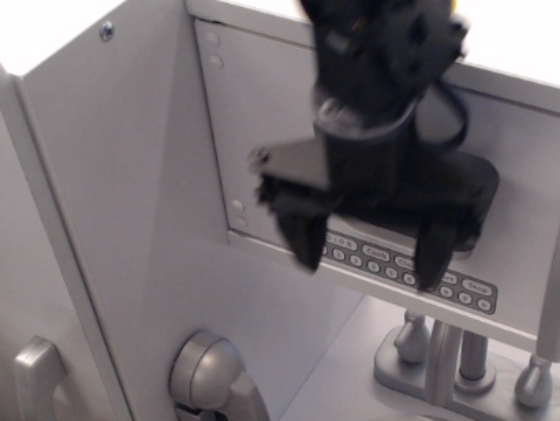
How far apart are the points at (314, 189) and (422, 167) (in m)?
0.051
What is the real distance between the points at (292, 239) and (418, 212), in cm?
6.0
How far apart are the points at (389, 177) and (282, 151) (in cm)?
5.5
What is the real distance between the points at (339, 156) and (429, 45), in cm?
6.3
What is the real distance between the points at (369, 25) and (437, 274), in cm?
13.1
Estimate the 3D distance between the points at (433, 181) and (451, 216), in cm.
1.8
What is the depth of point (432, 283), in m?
0.387
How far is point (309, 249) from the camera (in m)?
0.384
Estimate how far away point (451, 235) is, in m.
0.352
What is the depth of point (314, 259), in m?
0.400
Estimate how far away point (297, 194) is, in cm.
36.2
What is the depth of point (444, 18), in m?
0.280
